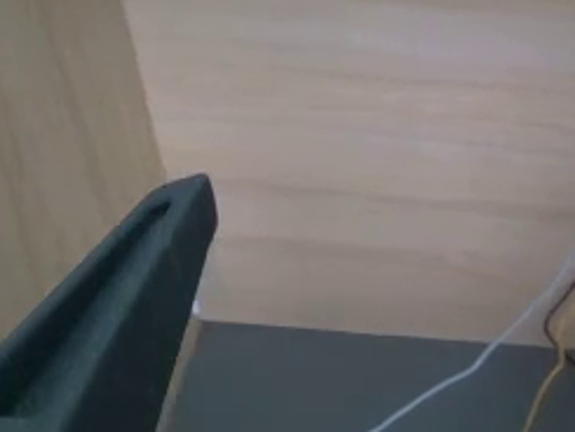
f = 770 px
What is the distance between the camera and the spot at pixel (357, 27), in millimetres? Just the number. 852
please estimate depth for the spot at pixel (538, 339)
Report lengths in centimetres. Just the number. 116.7
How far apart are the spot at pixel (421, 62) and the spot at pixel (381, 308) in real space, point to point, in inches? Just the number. 18.2
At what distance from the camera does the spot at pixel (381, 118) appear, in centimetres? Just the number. 93.5
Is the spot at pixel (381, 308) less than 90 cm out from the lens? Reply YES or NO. NO
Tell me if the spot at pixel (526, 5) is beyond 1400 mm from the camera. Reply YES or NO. NO
